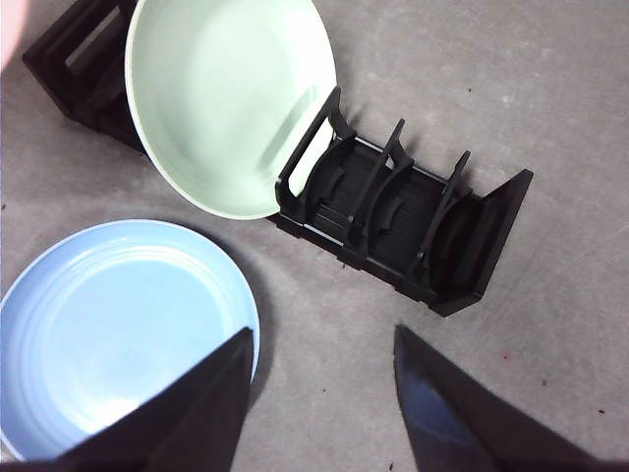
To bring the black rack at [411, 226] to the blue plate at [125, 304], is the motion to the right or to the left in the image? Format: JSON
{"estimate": "left"}
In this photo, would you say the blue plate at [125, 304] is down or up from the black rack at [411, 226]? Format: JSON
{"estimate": "down"}
